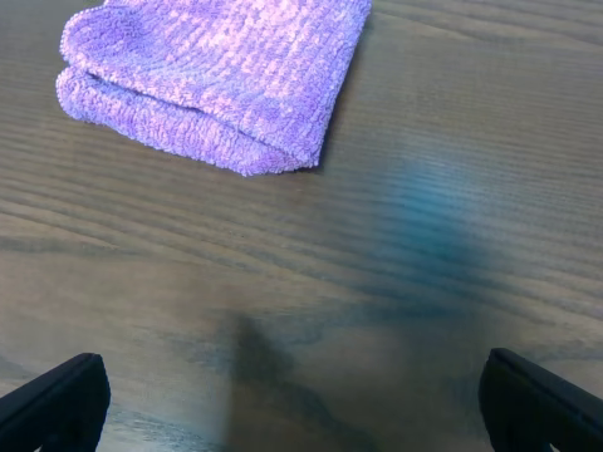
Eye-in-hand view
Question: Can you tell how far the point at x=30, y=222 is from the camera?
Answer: 20.4 cm

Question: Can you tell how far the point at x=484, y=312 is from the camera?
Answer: 18.0 cm

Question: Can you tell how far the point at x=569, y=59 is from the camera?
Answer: 24.9 cm

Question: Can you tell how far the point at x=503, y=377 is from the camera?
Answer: 8.3 cm

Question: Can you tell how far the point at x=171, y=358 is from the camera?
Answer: 17.3 cm

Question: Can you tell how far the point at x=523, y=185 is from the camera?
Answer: 20.9 cm

